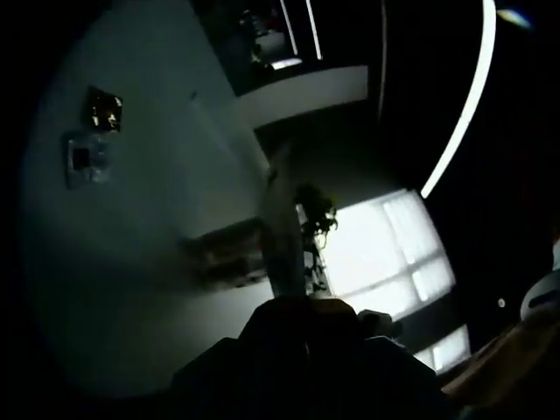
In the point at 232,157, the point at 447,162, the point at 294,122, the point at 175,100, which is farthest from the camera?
the point at 294,122

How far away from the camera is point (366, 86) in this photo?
7.612 feet

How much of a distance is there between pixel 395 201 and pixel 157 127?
111.48 inches

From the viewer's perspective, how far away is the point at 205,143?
401 millimetres

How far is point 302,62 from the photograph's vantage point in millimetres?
2180

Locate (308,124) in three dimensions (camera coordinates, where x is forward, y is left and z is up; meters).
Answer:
(3.095, -0.204, 1.649)

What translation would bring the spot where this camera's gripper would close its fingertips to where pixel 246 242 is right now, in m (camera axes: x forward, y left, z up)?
(0.140, 0.072, 0.010)

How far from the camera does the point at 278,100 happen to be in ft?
7.79

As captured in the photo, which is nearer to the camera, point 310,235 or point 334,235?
point 310,235

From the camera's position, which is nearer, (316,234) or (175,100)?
(175,100)

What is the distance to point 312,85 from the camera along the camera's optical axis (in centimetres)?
222.6

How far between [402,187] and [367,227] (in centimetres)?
90.9

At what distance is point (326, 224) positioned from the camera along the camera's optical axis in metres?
1.11

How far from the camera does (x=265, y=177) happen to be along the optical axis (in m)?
1.09

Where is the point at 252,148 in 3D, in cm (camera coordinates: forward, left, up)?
(94.2, 24.3, 36.4)

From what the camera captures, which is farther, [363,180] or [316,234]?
[363,180]

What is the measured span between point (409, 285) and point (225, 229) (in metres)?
2.53

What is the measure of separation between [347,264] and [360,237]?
40.2 cm

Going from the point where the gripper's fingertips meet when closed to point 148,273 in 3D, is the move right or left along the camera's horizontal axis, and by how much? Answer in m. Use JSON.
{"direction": "left", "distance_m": 0.168}

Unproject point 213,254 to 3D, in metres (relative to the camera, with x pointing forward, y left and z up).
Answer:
(0.272, 0.134, -0.062)

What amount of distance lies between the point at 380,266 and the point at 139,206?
2488 millimetres

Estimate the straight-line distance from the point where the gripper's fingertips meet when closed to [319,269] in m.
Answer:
1.51

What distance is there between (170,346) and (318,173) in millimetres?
2825

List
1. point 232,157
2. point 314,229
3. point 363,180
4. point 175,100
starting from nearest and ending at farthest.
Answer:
point 175,100 < point 232,157 < point 314,229 < point 363,180

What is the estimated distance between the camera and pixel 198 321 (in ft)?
0.67

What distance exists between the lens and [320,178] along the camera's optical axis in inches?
109.21

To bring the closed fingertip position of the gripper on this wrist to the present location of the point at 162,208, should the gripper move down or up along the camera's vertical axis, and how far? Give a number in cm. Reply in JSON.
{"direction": "up", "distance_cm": 6.0}
